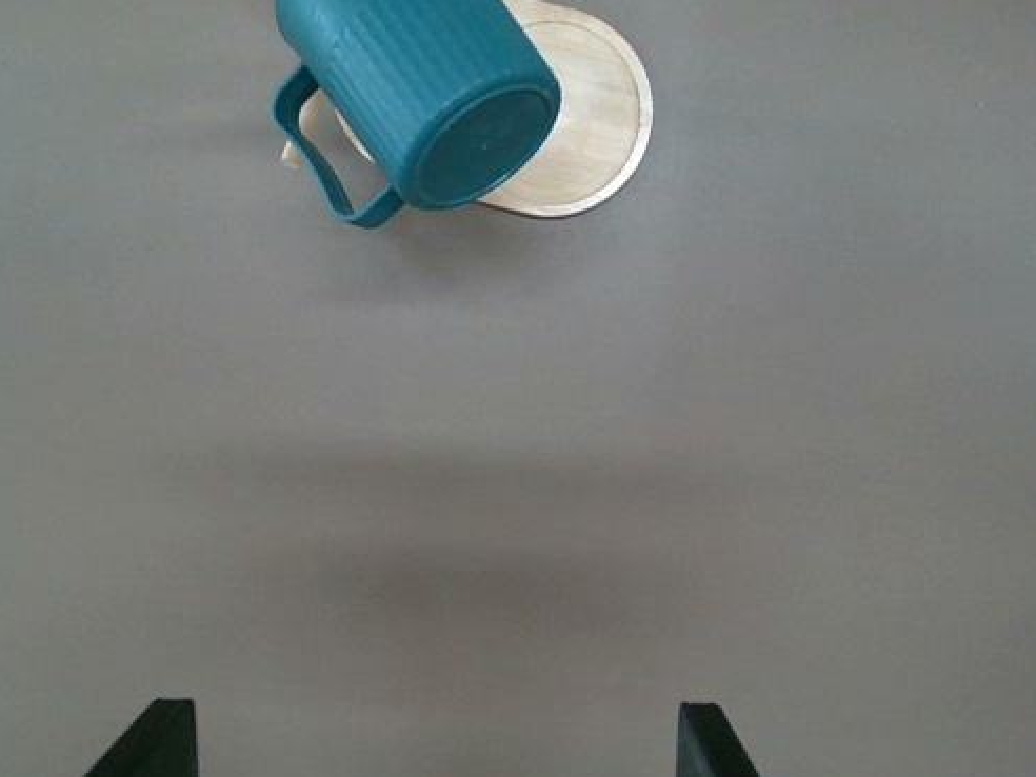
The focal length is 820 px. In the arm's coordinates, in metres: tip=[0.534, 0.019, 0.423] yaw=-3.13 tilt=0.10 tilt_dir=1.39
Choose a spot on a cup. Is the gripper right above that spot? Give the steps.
Cup: at (413, 68)
Going straight down, the gripper lands at: (490, 385)
Error right in the image: about -0.018 m
Error up in the image: about 0.158 m
Image right, in the arm's axes = (cos(yaw), sin(yaw)) = (cos(-3.13), sin(-3.13)) = (-1.000, -0.012)
Image up, in the arm's axes = (-sin(yaw), cos(yaw)) = (0.012, -1.000)
Move = error right * image right + error up * image up = -0.018 * (-1.000, -0.012) + 0.158 * (0.012, -1.000) = (0.020, -0.158) m
Goal = tip + move = (0.534, 0.019) + (0.020, -0.158) = (0.554, -0.139) m
Distance to move = sqrt(0.020^2 + (-0.158)^2) = 0.159 m
Lined up (within 0.02 m)? 0.159 >= 0.02, so no
